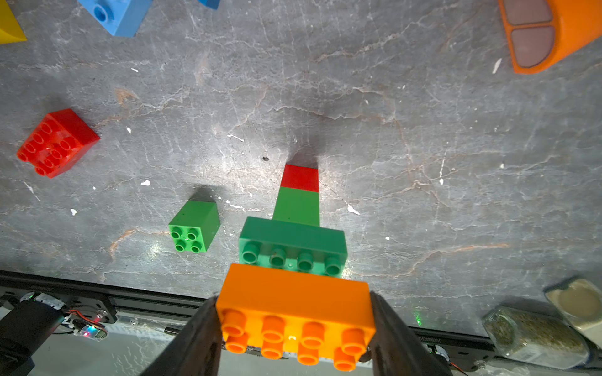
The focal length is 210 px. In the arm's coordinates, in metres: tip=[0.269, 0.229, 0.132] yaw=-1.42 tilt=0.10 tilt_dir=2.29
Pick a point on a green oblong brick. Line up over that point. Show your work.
Green oblong brick: at (293, 236)
Where the gripper would land: (296, 307)
Offset right in the picture ~ -0.005 m
Offset up in the picture ~ 0.006 m
Picture right, in the arm's axes = (cos(yaw), sin(yaw)) = (cos(-1.42), sin(-1.42)) = (0.150, -0.989)
Picture up, in the arm's axes = (-sin(yaw), cos(yaw)) = (0.989, 0.150)
Move = offset right * picture right + offset up * picture up = -0.005 * (0.150, -0.989) + 0.006 * (0.989, 0.150) = (0.005, 0.006) m
New position = tip + move = (0.269, 0.229) + (0.005, 0.006) = (0.274, 0.235) m
Distance to move = sqrt(0.005**2 + 0.006**2) = 0.008 m
Lined up before the move (within 0.02 m)? 0.008 < 0.02, so yes
